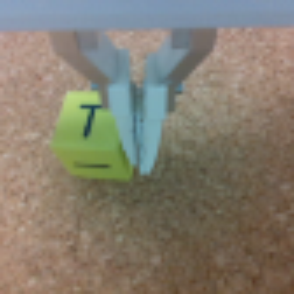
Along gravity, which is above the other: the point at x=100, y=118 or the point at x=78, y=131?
the point at x=78, y=131

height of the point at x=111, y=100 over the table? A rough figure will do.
2 centimeters

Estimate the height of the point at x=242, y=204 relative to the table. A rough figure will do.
0 centimeters

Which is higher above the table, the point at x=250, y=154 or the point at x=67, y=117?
the point at x=67, y=117

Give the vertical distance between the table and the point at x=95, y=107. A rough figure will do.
3 centimeters

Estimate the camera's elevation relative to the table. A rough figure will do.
18 centimeters

